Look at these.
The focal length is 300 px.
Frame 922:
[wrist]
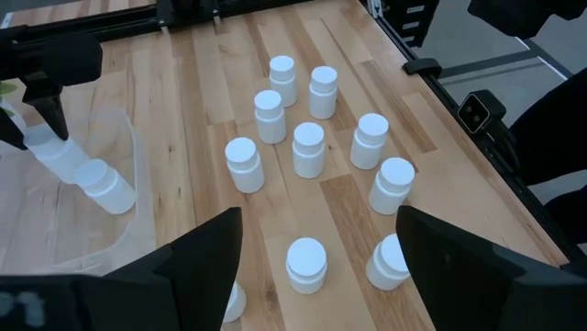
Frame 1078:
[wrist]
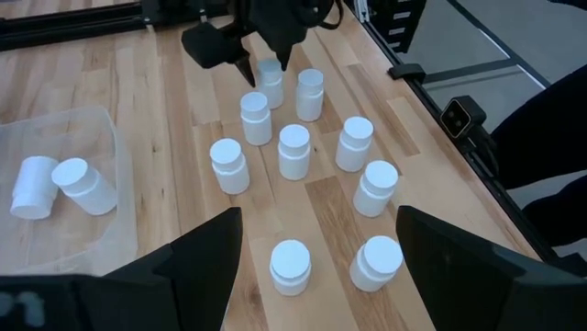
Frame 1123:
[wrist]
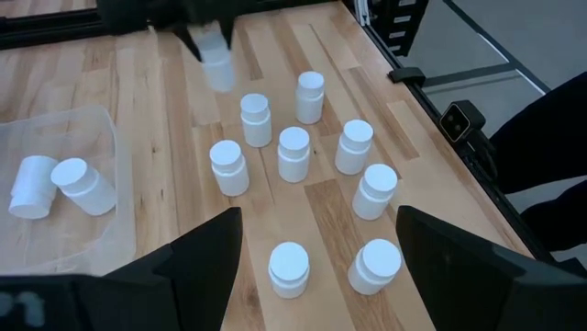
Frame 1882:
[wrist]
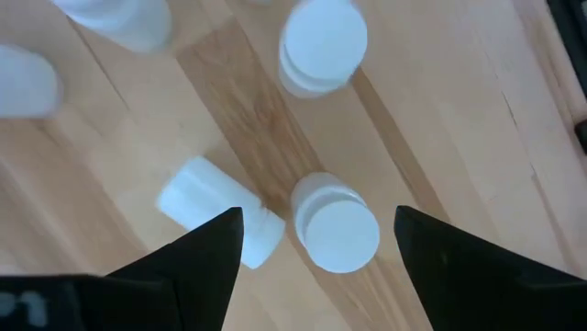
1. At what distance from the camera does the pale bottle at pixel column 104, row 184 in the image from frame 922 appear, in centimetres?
about 32.9cm
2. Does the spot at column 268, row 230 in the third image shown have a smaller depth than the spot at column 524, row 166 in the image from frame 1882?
no
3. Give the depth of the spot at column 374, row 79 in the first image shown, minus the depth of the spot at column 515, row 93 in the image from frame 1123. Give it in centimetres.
-122.9cm
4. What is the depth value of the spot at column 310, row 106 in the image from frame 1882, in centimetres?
about 19.9cm
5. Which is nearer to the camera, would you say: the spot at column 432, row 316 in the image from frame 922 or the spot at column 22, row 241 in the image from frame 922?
the spot at column 432, row 316 in the image from frame 922
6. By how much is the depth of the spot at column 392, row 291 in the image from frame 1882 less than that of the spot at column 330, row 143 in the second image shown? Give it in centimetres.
21.3cm
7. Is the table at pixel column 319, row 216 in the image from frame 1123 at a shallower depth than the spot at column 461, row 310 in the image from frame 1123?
no
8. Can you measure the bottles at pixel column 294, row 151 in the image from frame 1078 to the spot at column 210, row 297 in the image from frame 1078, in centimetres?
about 27.9cm
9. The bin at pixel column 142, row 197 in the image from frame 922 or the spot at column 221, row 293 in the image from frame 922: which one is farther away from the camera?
the bin at pixel column 142, row 197 in the image from frame 922
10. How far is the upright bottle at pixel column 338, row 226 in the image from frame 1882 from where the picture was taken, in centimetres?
about 13.8cm
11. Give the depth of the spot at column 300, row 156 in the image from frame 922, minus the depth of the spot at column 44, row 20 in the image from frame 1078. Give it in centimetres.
-21.7cm
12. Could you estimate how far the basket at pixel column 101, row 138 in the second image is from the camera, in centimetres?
about 43.8cm
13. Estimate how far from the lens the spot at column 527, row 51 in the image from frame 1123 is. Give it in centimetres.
about 196.5cm
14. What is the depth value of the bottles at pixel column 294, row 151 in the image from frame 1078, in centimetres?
about 34.9cm
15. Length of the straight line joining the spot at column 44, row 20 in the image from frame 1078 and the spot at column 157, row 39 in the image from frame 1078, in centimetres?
about 22.8cm
